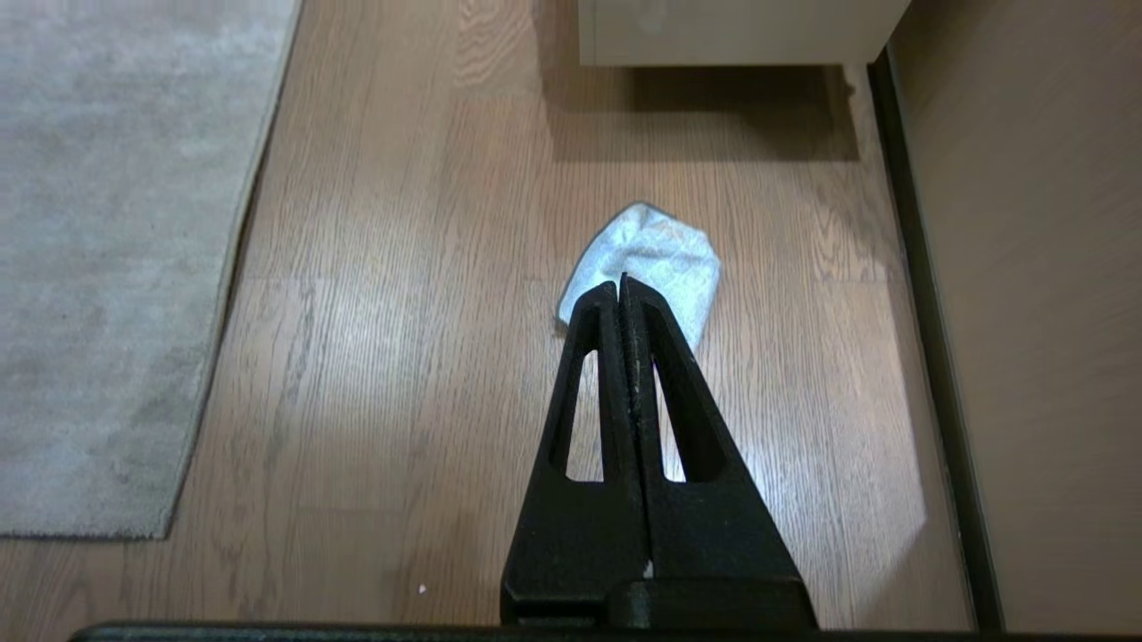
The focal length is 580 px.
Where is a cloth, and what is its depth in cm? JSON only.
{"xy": [648, 246], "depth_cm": 73.1}
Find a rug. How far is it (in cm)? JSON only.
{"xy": [140, 81], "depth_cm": 89.4}
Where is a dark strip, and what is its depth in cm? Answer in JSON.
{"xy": [933, 340], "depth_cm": 68.2}
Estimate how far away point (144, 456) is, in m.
0.68
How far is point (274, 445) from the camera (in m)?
0.70
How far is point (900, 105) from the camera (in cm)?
76.0
